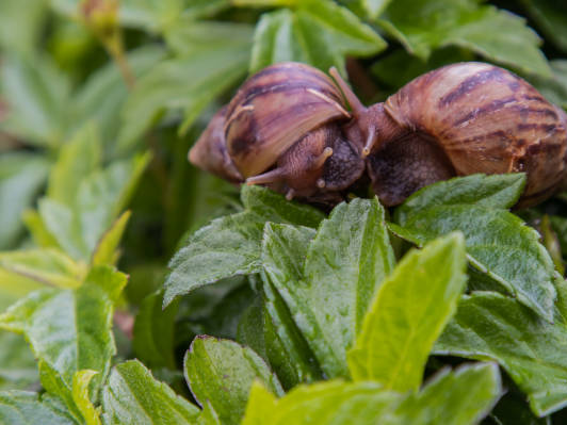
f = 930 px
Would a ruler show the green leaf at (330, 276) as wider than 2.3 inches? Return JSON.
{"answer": false}

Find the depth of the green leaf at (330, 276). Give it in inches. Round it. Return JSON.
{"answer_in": 10}

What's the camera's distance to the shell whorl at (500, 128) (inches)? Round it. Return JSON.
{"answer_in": 11}

